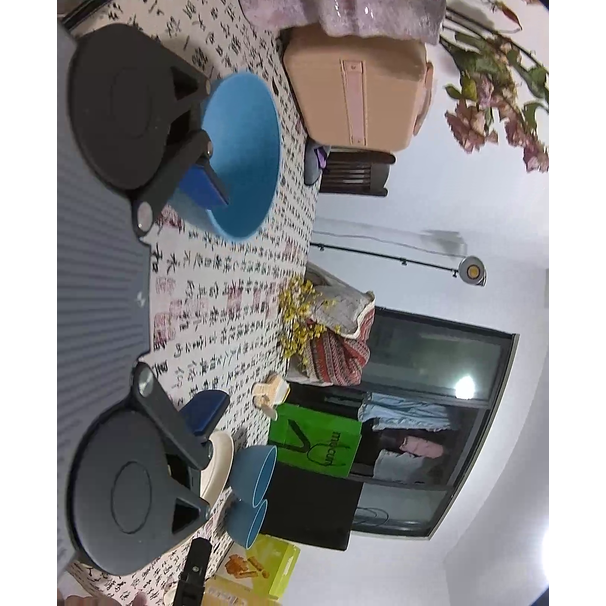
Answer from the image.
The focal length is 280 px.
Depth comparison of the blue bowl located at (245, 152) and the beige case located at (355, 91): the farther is the beige case.
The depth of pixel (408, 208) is 1468 millimeters.
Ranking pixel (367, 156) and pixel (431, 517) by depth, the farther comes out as pixel (431, 517).
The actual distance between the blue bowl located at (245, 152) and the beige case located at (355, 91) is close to 280 millimeters.
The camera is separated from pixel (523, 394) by 1833 millimeters.
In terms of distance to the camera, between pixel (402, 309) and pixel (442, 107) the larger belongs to pixel (402, 309).
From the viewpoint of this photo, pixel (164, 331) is 263 millimeters away.
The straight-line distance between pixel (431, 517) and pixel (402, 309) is 2348 millimeters.
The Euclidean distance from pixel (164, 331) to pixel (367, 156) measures 925 millimeters.
